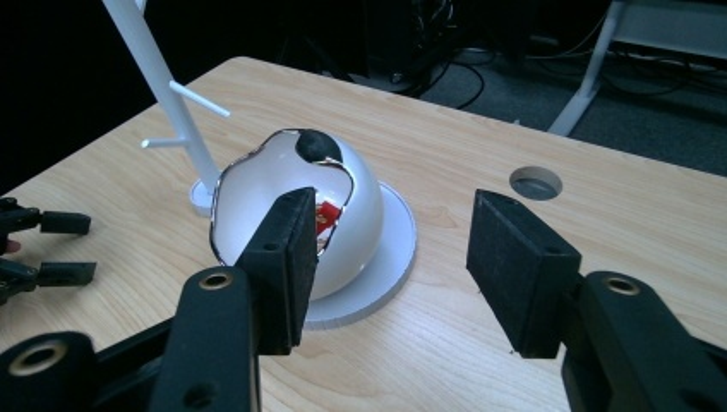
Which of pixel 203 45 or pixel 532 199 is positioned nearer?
pixel 532 199

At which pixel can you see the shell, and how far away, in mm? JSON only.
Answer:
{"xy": [352, 206], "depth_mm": 239}

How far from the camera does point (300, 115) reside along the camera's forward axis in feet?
1.653

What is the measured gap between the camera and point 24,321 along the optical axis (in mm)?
333

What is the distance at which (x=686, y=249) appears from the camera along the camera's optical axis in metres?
0.302

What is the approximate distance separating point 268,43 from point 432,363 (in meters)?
1.449

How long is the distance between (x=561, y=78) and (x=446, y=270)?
5.304 feet

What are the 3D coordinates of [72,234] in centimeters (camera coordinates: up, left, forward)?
(-3.1, 31.6, 40.3)

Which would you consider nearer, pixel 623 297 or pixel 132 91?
pixel 623 297

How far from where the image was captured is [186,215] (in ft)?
1.315

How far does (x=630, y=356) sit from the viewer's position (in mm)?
52

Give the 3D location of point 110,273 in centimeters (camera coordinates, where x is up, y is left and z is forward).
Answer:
(-6.6, 24.5, 35.9)

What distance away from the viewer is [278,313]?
7.7 centimetres

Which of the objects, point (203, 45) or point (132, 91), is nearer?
point (132, 91)

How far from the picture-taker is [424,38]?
1.621m

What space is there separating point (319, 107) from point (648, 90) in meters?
1.563

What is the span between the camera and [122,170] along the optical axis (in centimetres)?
46.9

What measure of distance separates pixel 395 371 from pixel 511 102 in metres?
1.484
